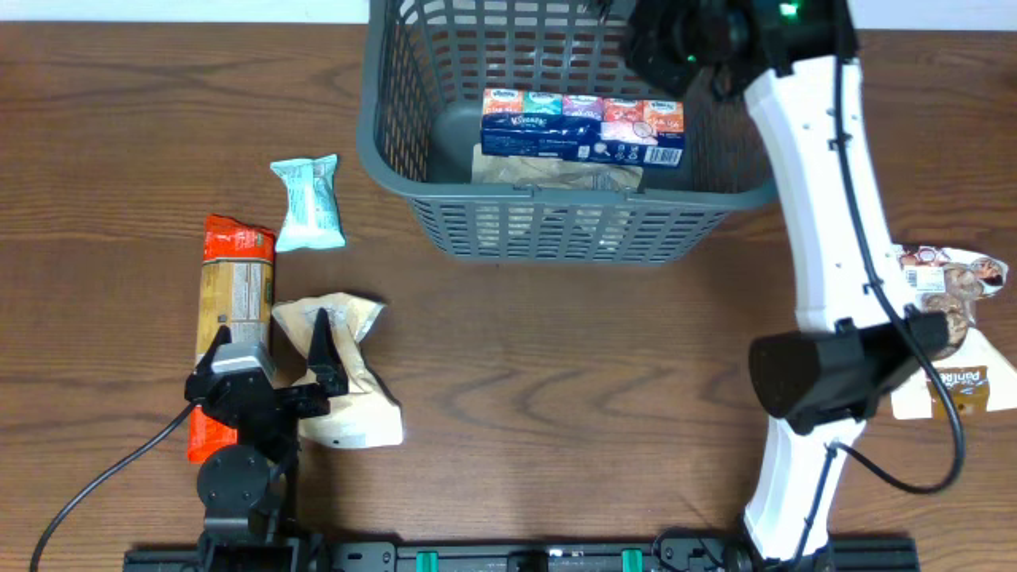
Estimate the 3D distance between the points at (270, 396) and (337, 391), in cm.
7.7
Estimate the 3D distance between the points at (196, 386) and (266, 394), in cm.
6.8
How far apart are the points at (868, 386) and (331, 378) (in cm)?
46.8
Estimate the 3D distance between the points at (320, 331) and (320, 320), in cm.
1.7
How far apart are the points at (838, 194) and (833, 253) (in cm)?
3.9
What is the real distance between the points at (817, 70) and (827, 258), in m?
0.127
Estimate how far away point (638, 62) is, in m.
0.653
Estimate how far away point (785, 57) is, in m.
0.487
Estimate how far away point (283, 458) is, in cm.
66.7
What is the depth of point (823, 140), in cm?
48.4
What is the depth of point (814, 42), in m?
0.489
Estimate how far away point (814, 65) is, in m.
0.488
